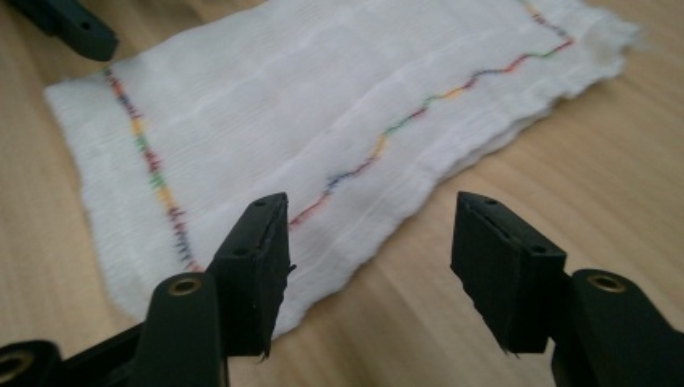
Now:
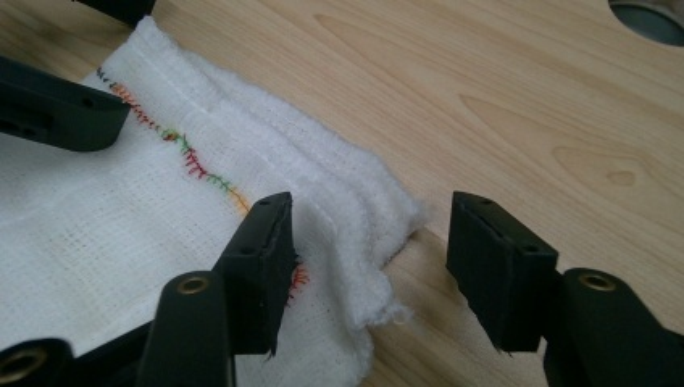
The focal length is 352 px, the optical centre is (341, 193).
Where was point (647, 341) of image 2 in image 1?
on the gripper
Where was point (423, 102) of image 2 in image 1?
out of view
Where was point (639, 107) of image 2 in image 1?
out of view
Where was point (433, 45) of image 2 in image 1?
out of view
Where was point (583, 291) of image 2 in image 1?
on the gripper
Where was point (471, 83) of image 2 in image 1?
out of view
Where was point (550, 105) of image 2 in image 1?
out of view
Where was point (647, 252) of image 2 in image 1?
out of view
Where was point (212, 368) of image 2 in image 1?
on the gripper
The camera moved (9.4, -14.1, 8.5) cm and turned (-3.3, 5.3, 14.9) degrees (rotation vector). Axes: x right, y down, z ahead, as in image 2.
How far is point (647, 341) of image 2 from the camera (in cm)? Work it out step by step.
Match in image 1: it moves with the camera, so can't triangulate
Estimated depth ≈ 5.0 cm
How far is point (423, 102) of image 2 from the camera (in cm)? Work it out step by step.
Match in image 1: out of view, so can't triangulate
Estimated depth ≈ 13.9 cm
